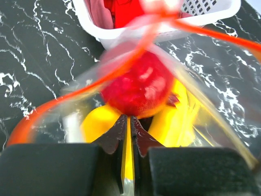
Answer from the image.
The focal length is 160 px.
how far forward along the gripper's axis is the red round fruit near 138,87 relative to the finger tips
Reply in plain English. That'd be 24 millimeters.
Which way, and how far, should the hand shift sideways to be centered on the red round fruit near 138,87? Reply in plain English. Roughly 9 millimeters right.
